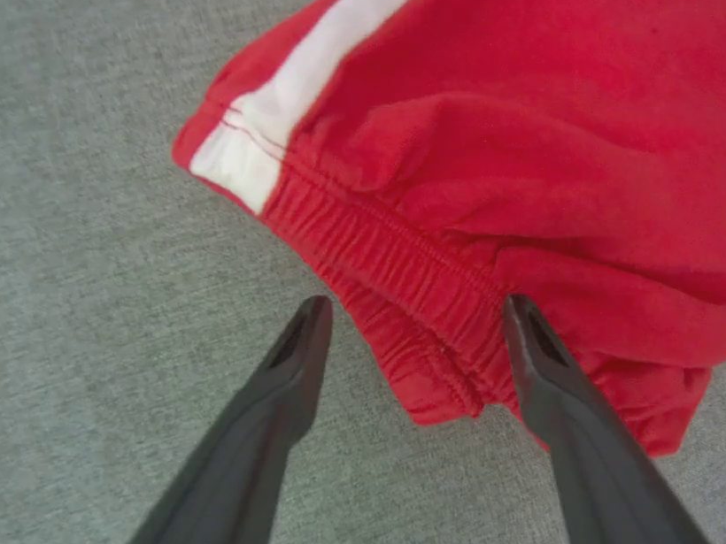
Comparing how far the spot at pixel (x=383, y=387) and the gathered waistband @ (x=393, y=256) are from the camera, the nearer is the gathered waistband @ (x=393, y=256).
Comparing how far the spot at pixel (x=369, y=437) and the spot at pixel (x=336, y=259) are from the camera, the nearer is the spot at pixel (x=336, y=259).
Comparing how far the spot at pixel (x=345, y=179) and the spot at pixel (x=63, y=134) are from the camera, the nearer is the spot at pixel (x=345, y=179).
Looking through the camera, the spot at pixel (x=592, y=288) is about twelve centimetres away.
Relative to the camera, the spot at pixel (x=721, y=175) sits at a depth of twelve centimetres.
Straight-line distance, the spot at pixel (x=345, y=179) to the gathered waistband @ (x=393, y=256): two centimetres.
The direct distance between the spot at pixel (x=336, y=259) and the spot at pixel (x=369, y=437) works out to six centimetres.
